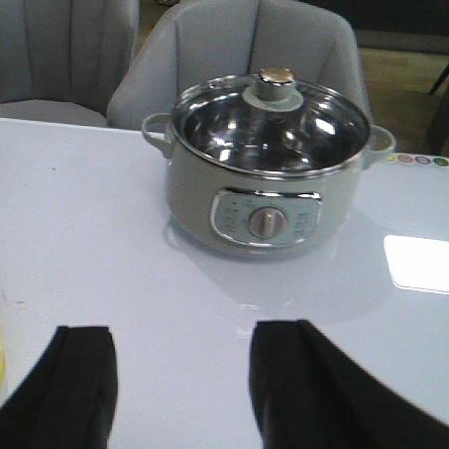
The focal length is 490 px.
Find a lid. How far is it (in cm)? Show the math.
Position in the image: (320, 138)
Opposite edges: (171, 123), (368, 123)
Size in pixels = 368 - 171 = 197 px
Physical size ≈ 23.7 cm
Distance = focal length × physical size / size in pixels = 490 × 23.7 / 197 = 58.9 cm
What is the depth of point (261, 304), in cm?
56.2
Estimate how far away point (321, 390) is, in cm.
8.7
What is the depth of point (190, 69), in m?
0.93
